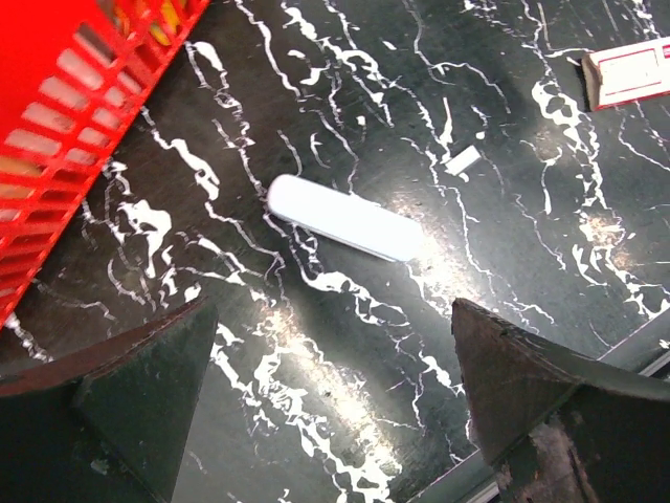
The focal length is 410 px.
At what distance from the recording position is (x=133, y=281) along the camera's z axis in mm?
302

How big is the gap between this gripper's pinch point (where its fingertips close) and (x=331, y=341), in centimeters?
16.6

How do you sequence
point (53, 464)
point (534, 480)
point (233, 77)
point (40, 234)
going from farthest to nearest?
point (233, 77) > point (40, 234) > point (534, 480) > point (53, 464)

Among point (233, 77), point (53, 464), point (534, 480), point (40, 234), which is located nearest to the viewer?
point (53, 464)

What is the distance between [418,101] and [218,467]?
12.45 inches

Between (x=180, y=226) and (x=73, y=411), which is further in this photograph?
(x=180, y=226)

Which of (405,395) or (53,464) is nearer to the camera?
(53,464)

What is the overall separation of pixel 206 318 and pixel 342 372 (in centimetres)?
18.9

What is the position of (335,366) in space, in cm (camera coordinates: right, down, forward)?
(-0.1, 8.4, 31.0)

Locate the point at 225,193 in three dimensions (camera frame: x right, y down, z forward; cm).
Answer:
(-8.2, -4.6, 30.2)

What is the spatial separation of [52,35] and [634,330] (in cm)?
41.6

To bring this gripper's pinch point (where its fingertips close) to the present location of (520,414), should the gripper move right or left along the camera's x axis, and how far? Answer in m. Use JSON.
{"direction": "right", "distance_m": 0.045}

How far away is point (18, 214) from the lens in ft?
0.751

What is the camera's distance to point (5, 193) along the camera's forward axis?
211 millimetres

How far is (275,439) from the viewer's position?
0.310 meters

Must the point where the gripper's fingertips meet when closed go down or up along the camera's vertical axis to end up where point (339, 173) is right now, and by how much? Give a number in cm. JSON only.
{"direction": "up", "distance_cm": 8.0}

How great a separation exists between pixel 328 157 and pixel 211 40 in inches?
4.77

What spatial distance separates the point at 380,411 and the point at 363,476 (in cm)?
5.3

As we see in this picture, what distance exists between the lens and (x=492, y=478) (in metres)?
0.111

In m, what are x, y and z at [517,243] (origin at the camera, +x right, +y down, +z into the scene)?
(0.139, -0.009, 0.311)

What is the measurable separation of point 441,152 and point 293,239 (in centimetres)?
12.9

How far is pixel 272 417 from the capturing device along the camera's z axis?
30.9 cm

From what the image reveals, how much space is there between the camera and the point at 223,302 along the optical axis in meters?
0.305

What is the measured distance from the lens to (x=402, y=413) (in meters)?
0.313

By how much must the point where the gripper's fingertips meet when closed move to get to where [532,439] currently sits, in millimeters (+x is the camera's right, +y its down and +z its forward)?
(45, 21, -60)

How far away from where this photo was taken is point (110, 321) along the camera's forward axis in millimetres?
302

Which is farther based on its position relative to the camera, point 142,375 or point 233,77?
point 233,77
